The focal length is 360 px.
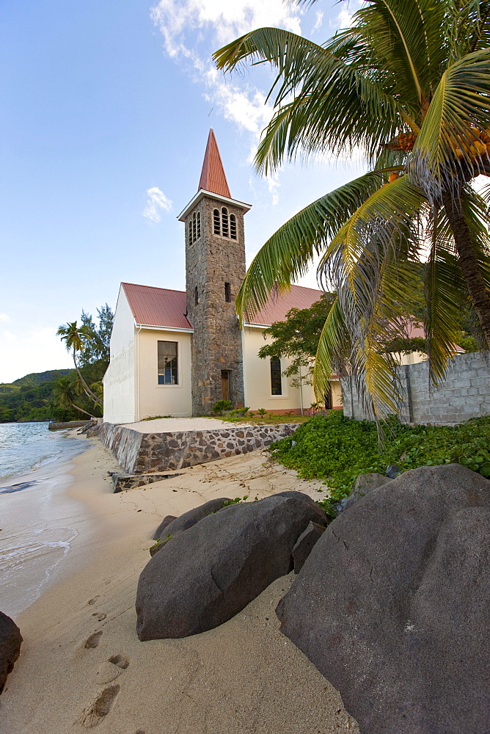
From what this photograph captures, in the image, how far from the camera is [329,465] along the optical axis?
684 cm

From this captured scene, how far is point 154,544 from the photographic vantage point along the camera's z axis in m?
4.65

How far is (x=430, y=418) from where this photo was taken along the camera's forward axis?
7750mm

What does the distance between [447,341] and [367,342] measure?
2.08m

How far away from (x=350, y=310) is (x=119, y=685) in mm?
3467

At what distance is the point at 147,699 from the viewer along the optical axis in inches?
82.9

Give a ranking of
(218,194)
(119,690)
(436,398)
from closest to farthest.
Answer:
(119,690) → (436,398) → (218,194)

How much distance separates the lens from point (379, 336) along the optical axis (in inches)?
154

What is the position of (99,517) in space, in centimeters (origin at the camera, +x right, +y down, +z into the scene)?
(-260, 270, 640)

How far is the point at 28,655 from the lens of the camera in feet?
8.74

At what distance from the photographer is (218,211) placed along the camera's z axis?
1945cm

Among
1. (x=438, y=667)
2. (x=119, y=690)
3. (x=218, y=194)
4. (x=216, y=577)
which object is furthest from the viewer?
(x=218, y=194)

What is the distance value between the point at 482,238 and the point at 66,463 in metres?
15.9

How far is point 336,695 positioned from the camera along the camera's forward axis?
1.95m

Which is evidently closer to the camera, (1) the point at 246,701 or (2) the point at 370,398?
(1) the point at 246,701

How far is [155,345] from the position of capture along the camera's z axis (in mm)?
18344

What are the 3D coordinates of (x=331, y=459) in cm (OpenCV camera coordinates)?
(172, 186, 715)

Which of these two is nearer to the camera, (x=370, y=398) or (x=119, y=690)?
(x=119, y=690)

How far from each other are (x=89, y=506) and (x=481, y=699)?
284 inches

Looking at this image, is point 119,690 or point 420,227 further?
point 420,227

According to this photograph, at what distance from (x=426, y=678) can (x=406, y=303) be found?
3388mm

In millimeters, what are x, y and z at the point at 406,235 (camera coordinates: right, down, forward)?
(2054, -1680, 4562)

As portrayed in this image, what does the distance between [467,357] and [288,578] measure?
619cm
